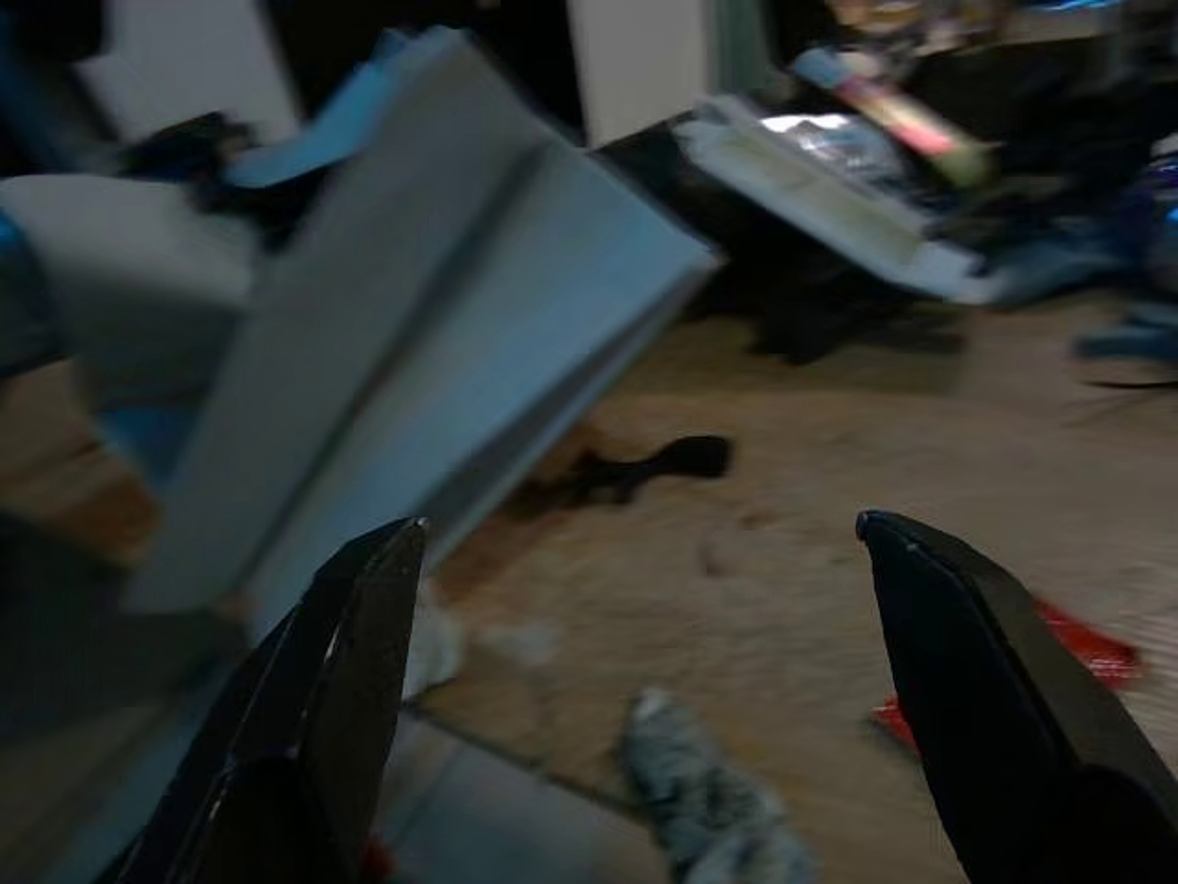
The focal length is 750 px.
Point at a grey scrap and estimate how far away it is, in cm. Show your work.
Pixel: (691, 790)
Edges: (652, 830), (748, 776)
Apparent span = √((748 − 652)² + (830 − 776)²) = 110 px
Actual span ≈ 2.9 cm
Distance from the camera = focal length × actual span ÷ apparent span = 750 × 2.9 ÷ 110 = 19.8 cm
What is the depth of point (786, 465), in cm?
30.5
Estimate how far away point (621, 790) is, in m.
0.204
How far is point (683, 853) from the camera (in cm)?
17.9
